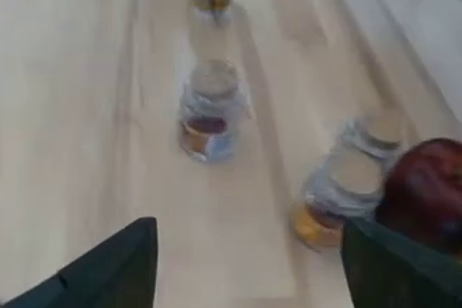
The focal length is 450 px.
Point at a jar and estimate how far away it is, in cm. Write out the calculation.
Location: (213, 99)
Edge pixels: (181, 103), (239, 117)
Size in pixels = √((239 - 181)² + (117 - 103)²) = 60 px
Physical size ≈ 3.9 cm
Depth = focal length × physical size / size in pixels = 450 × 3.9 / 60 = 29.2 cm
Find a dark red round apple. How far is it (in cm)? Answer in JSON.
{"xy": [450, 200], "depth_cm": 22.3}
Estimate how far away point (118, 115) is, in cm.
32.0
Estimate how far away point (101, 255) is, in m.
0.08
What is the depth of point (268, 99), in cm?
35.2
